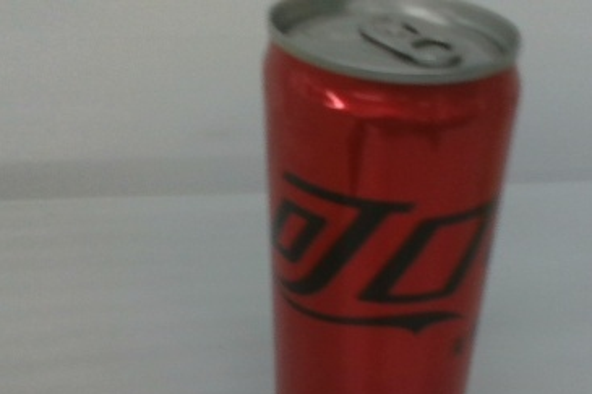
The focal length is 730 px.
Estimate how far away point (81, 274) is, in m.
0.330
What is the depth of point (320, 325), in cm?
17.3
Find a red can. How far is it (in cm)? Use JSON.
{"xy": [393, 75], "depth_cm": 13.9}
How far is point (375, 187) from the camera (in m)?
0.148
